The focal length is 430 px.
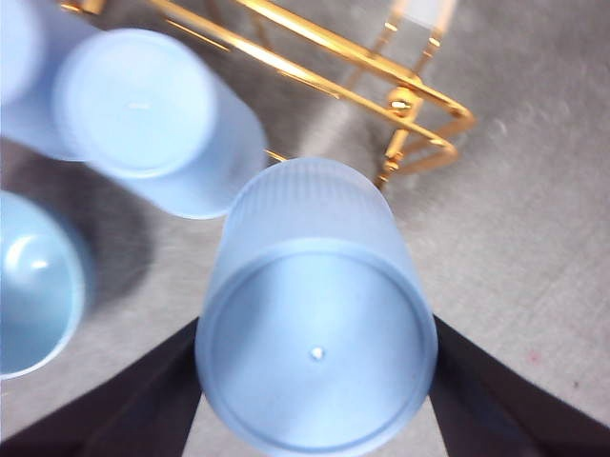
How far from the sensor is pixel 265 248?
0.304 ft

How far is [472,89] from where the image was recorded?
11.73 inches

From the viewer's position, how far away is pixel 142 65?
0.160 m

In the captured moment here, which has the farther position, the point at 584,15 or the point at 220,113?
the point at 584,15

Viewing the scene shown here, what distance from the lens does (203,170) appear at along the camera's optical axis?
178 millimetres

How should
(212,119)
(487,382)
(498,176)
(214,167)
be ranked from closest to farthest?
(487,382) → (212,119) → (214,167) → (498,176)

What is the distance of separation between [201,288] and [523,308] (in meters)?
0.235

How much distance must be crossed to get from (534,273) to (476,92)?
135 millimetres

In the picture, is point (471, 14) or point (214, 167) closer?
point (214, 167)

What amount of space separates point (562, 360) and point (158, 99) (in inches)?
12.59

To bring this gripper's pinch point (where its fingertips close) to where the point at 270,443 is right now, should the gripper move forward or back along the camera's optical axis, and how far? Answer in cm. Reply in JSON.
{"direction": "back", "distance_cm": 2.2}

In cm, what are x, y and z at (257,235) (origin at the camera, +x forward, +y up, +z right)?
(10.0, -0.2, -1.3)

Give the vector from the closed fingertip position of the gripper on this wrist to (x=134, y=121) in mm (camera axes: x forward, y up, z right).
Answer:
(38, 69, -67)

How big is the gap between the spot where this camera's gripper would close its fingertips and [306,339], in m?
0.026

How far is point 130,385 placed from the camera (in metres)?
0.085

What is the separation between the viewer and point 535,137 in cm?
30.0

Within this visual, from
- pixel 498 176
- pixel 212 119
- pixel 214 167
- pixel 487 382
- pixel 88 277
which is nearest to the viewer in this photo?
pixel 487 382

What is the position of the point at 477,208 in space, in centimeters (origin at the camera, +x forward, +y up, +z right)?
(30.6, 1.3, 11.7)

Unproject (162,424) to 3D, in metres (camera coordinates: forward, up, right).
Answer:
(0.092, -0.042, -0.032)

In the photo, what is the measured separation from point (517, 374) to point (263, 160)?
7.64 inches

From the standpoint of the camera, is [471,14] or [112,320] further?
[112,320]

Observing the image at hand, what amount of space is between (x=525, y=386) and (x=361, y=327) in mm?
34

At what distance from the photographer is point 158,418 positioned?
0.296 feet

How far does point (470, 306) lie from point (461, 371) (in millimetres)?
238

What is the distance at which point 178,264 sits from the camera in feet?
1.036

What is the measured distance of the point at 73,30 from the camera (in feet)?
0.597

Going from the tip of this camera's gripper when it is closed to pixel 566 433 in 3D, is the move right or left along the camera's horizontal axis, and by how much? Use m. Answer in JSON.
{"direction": "right", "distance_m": 0.039}
